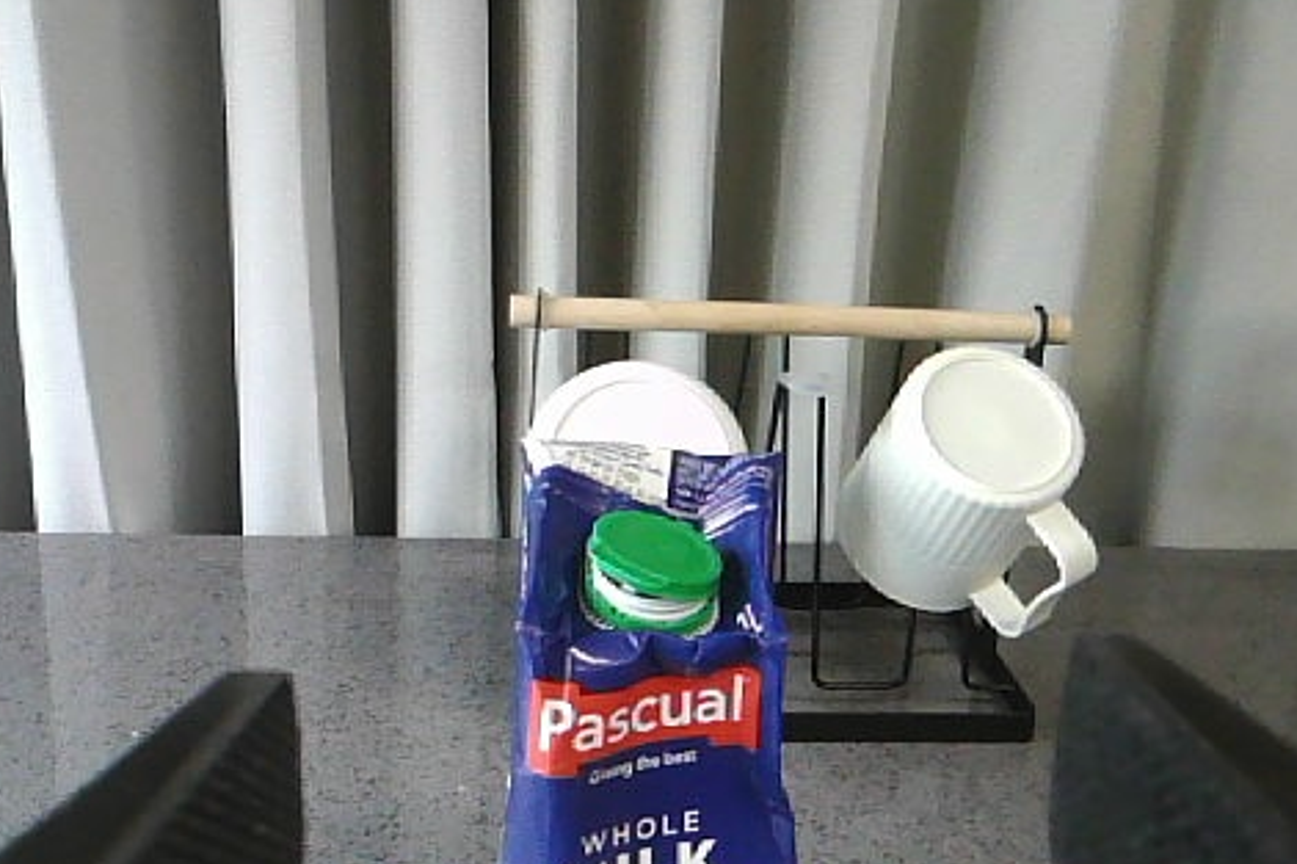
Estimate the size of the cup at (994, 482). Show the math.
True size ≈ 11.2 cm
Edges: (919, 605), (1055, 384)
Apparent size = √((1055 − 919)² + (605 − 384)²) = 259 px
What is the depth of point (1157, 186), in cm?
79.5
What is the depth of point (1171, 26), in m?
0.758
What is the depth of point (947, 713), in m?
0.584
